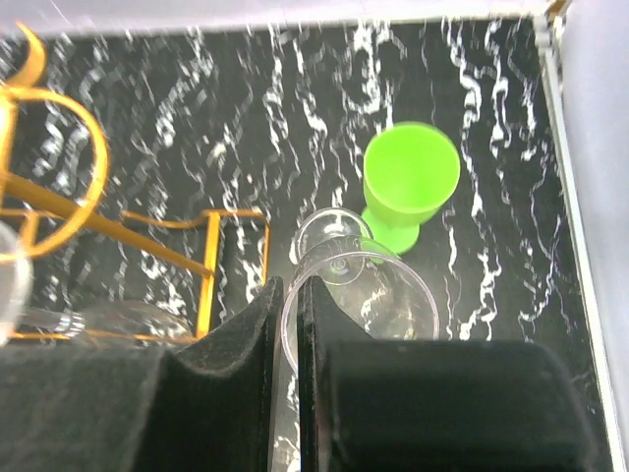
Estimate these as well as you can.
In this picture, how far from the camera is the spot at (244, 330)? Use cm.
8.9cm
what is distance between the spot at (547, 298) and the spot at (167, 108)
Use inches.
22.4in
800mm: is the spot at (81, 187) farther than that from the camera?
no
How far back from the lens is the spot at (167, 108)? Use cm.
56.4cm
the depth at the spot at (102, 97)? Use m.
0.577m
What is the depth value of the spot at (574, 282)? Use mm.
458mm
